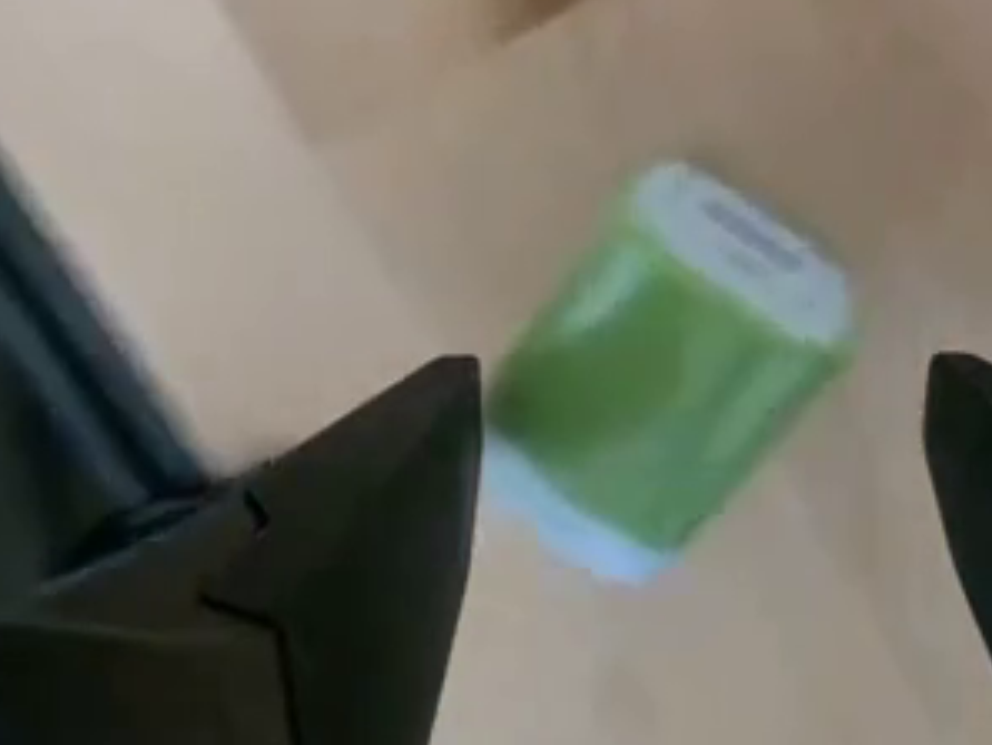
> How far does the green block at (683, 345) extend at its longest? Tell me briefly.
The true length of the green block at (683, 345), not its pixel size, is 42 mm.
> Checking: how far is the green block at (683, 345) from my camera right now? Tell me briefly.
Seen from the camera, the green block at (683, 345) lies at a depth of 106 mm.
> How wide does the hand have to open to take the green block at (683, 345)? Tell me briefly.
For the green block at (683, 345), the width is 27 mm.
